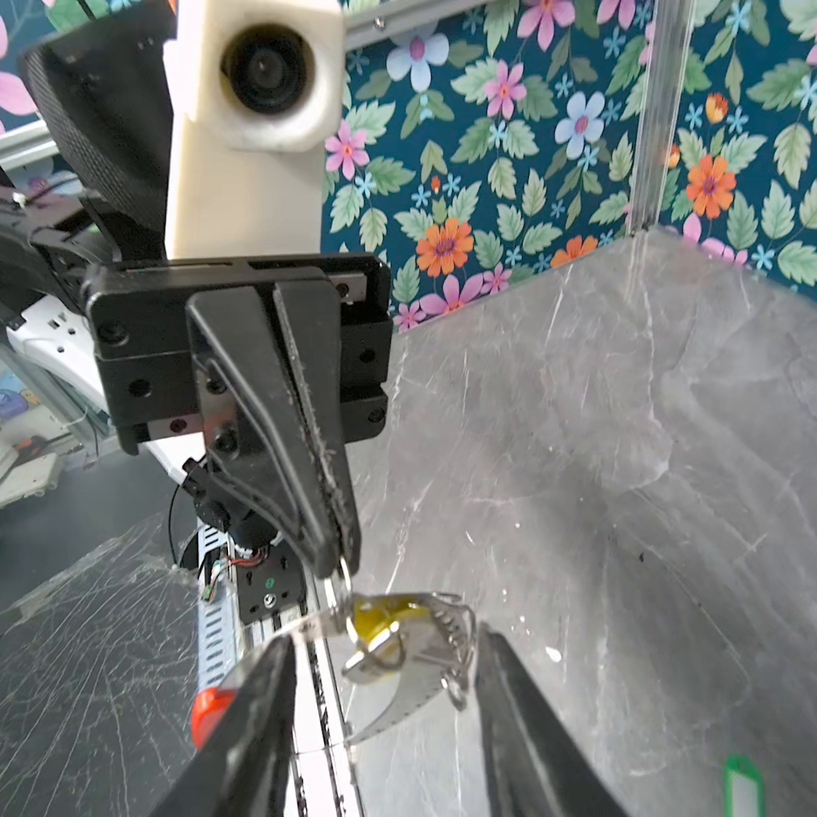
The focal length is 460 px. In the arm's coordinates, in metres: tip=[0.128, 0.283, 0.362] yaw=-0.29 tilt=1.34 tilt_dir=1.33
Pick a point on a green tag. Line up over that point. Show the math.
Green tag: at (742, 777)
Spot straight below the gripper: below the picture
Gap right in the picture ≈ 0.177 m
Gap up in the picture ≈ 0.038 m
Picture right, in the arm's axes = (cos(yaw), sin(yaw)) = (cos(-0.29), sin(-0.29)) = (0.958, -0.286)
Picture up, in the arm's axes = (-sin(yaw), cos(yaw)) = (0.286, 0.958)
Move = gap right × picture right + gap up × picture up = 0.177 × (0.958, -0.286) + 0.038 × (0.286, 0.958) = (0.180, -0.014) m
Goal = tip + move = (0.128, 0.283) + (0.180, -0.014) = (0.308, 0.269) m
Distance to move = √(0.180² + (-0.014)²) = 0.181 m
Lined up before moving (within 0.02 m)? 0.181 ≥ 0.02, so no
